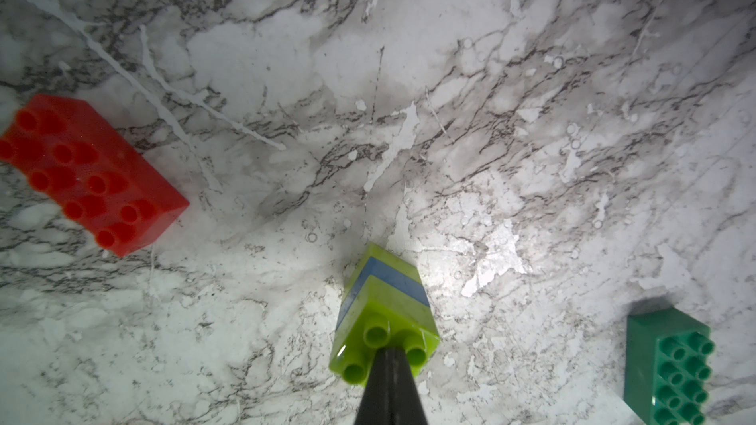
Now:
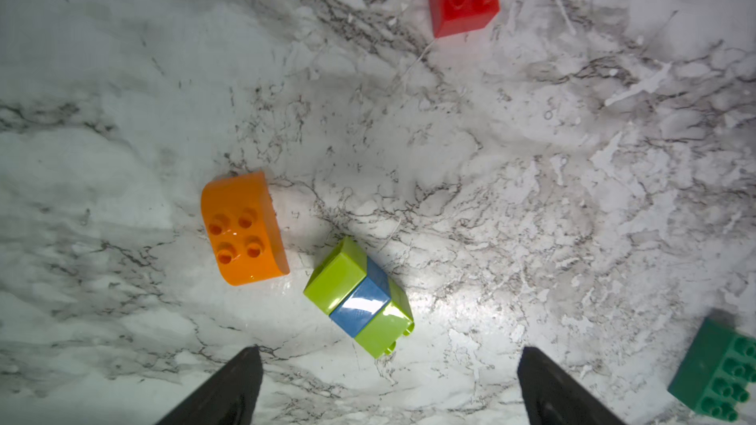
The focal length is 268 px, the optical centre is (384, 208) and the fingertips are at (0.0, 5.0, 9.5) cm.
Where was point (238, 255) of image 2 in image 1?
out of view
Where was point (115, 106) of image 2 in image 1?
out of view
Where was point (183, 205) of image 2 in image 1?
out of view
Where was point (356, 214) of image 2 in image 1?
[196, 416]
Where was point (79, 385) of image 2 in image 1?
out of view
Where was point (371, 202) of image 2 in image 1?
[202, 401]
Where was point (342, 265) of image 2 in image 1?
out of view
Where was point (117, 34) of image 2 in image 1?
out of view
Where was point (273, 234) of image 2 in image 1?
out of view
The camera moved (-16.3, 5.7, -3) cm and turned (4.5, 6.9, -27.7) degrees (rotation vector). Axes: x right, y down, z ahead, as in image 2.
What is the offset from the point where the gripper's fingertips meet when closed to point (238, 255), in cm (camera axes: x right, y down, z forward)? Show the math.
Match in image 1: out of view, so can't triangulate
Estimated depth ≈ 15.0 cm
Right of the camera ≈ -8.3 cm
Down from the camera ≈ 2.5 cm
Offset = (right, down, depth) - fingertips = (-8.3, 2.5, 15.0) - (0.0, 5.0, 9.5) = (-8.3, -2.5, 5.5) cm
Would closing now pinch that exact spot? no
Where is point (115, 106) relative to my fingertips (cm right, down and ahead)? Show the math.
Match in image 1: out of view, so can't triangulate
Estimated depth ≈ 14.9 cm
Right of the camera ≈ -15.0 cm
Down from the camera ≈ -5.4 cm
Offset = (right, down, depth) - fingertips = (-15.0, -5.4, 14.9) - (0.0, 5.0, 9.5) = (-15.0, -10.4, 5.4) cm
Would closing now pinch that exact spot? no
